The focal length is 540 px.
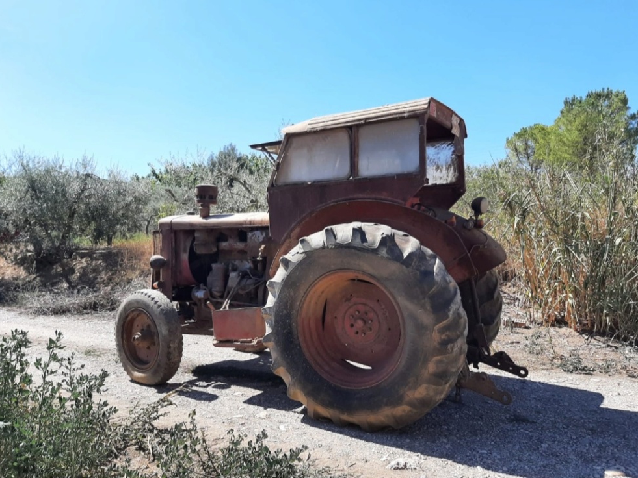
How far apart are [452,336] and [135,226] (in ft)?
45.1

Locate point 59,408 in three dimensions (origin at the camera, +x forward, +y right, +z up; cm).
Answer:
(293, -141, -92)

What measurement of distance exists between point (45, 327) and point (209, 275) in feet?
15.4

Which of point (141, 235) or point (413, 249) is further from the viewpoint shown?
point (141, 235)

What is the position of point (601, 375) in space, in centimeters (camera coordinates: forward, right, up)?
(553, 289, -139)

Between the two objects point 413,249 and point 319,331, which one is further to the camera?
point 319,331

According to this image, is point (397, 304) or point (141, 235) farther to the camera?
point (141, 235)

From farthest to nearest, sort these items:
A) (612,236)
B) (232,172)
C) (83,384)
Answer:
1. (232,172)
2. (612,236)
3. (83,384)

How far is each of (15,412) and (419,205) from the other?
3128 millimetres

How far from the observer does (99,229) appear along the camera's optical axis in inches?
576

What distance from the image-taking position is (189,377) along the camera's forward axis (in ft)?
18.6

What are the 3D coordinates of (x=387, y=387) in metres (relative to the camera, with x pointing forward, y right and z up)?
(3.75, 0.47, -1.03)

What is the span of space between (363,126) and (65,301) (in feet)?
27.7

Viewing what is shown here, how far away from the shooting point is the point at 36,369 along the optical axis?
596 centimetres

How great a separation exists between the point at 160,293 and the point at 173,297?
0.70m

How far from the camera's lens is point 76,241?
14301 mm

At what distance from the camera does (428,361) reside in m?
3.57

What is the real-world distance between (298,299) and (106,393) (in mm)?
2286

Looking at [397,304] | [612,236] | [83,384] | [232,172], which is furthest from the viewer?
[232,172]

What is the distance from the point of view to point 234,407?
180 inches

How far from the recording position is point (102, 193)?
1429cm

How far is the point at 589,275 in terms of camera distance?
676 centimetres

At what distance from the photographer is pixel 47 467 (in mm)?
2644
